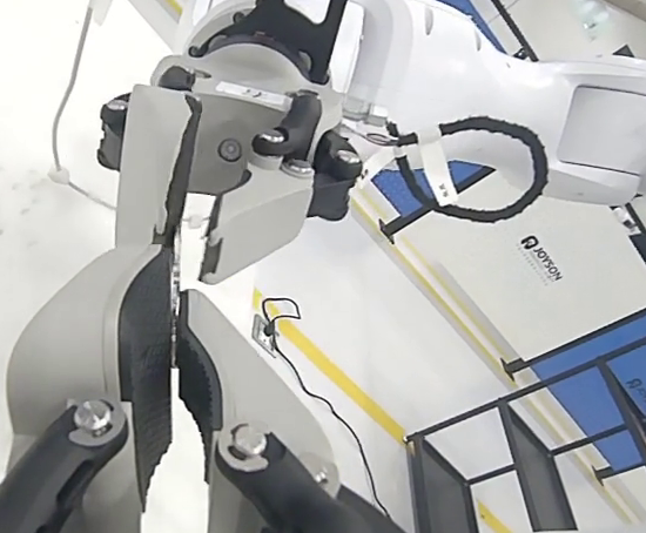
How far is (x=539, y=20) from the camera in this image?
773.8 cm

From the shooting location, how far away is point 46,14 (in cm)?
46.1

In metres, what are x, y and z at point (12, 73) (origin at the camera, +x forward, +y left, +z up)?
(0.377, 0.223, 0.144)

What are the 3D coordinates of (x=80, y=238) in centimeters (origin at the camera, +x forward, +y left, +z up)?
(35.5, 16.0, 2.0)

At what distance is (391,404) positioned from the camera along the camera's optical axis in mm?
2685

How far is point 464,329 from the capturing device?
14.192 ft

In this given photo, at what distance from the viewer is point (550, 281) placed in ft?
14.190

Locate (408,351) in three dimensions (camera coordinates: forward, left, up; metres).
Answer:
(3.232, -0.452, -0.466)

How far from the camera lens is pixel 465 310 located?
4.496 m

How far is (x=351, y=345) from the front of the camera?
2.699 meters

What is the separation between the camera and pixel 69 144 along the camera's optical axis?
1.295 ft

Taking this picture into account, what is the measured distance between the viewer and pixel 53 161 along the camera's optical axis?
0.368 metres
